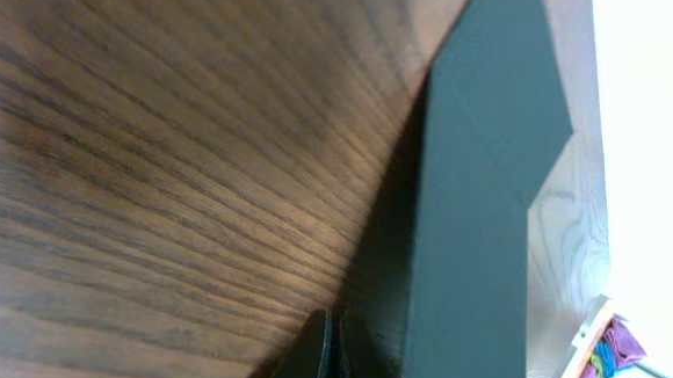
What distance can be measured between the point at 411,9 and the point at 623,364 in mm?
1466

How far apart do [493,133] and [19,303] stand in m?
0.224

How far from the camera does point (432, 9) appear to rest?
0.152m

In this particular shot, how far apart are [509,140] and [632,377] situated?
4.431 feet

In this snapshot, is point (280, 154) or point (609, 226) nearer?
point (280, 154)

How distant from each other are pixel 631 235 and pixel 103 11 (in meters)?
0.748

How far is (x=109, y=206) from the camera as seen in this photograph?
0.322 feet

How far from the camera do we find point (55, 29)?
0.079 meters

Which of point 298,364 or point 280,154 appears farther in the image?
point 280,154

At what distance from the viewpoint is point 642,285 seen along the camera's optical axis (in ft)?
2.716

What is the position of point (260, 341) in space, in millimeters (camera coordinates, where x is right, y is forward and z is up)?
(-32, 157, -64)

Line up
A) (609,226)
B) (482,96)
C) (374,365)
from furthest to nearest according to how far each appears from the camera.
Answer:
(609,226) > (482,96) > (374,365)

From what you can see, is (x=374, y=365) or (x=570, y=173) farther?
(x=570, y=173)

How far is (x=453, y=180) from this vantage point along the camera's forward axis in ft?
0.683

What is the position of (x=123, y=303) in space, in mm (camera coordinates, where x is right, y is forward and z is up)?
(-63, 110, -34)

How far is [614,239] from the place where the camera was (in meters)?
0.658

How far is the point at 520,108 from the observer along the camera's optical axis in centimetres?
23.4

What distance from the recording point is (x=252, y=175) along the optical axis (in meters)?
0.124

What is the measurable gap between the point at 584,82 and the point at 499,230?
0.138 metres

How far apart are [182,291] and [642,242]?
2.417 ft

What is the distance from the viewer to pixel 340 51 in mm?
130

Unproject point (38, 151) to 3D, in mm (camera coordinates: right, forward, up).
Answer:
(-67, 84, 9)

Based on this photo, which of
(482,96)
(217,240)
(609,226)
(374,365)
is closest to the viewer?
(374,365)
